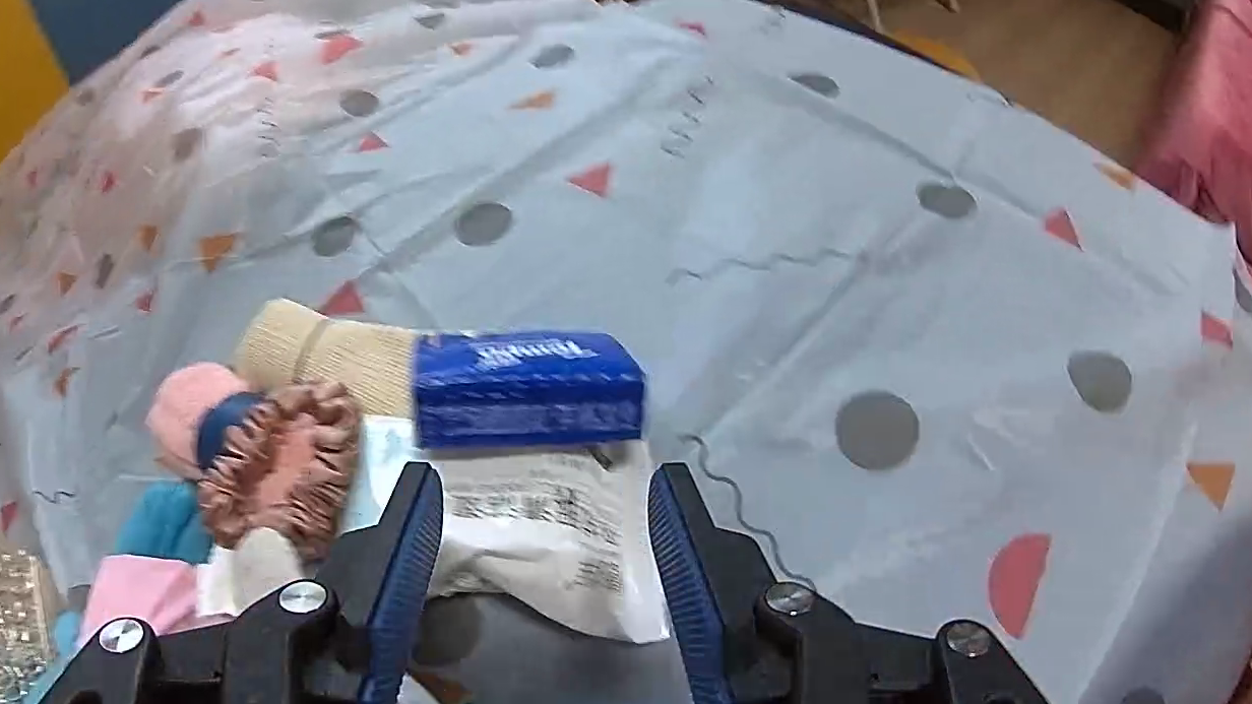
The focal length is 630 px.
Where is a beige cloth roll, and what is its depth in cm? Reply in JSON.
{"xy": [290, 341], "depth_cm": 26.7}
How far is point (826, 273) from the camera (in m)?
0.252
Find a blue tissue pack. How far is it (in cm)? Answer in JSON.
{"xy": [509, 388], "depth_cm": 19.0}
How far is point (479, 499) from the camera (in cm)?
18.6
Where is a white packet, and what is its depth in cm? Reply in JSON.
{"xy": [549, 530], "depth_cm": 17.9}
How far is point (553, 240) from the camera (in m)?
0.309
